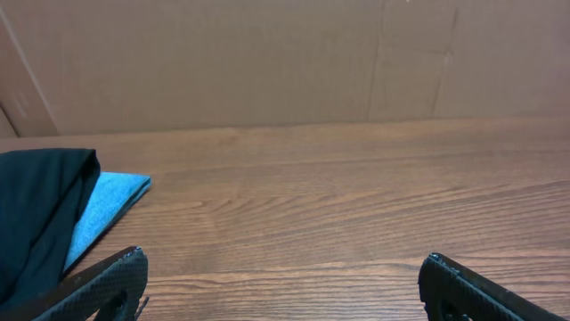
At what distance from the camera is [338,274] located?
29.0cm

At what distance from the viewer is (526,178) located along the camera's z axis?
429 millimetres

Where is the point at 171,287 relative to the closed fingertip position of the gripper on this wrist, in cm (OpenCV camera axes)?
(-11.0, 8.9, 18.4)

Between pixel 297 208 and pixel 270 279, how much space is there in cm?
11.4

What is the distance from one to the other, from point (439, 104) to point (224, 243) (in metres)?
0.544

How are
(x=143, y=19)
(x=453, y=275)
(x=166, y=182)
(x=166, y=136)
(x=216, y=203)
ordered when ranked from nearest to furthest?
(x=453, y=275) < (x=216, y=203) < (x=166, y=182) < (x=143, y=19) < (x=166, y=136)

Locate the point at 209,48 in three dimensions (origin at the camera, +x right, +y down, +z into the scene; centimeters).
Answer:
(-14.1, -20.9, 53.6)

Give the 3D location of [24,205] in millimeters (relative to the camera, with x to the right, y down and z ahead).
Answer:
(-263, 45, 288)

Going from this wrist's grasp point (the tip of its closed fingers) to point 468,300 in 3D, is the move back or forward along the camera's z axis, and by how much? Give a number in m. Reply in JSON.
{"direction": "back", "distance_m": 0.023}

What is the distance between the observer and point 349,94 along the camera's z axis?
59.8 cm

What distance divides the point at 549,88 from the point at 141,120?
875mm

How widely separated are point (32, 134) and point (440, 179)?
0.789 metres

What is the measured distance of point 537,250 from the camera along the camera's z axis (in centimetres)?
31.3

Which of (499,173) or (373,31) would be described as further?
(373,31)

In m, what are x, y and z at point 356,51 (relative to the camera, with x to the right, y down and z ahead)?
(0.136, -0.211, 0.555)

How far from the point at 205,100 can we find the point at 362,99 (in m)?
0.325

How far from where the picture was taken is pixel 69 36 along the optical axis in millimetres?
510

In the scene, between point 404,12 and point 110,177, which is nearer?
point 110,177

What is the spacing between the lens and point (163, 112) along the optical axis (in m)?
0.594

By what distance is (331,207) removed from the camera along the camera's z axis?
381mm

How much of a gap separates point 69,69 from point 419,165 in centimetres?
65.2

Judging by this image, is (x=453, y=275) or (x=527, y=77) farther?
(x=527, y=77)

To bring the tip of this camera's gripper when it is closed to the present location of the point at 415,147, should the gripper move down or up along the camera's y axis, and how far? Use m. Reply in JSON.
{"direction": "up", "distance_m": 0.058}

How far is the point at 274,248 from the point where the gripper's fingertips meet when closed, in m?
0.235

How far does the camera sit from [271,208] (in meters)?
0.381

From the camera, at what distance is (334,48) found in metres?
0.550

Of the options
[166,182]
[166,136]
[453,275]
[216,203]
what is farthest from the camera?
[166,136]
